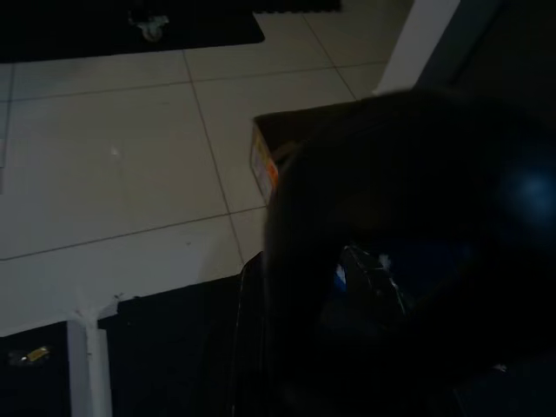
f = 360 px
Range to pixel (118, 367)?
697 millimeters
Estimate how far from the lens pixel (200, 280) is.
815 millimeters
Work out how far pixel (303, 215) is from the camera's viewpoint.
71 millimeters
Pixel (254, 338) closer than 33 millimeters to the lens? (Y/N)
N
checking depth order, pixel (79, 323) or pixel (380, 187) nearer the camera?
Pixel (380, 187)
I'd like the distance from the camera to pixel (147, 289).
787 millimeters
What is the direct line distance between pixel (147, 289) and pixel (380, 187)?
809 millimeters
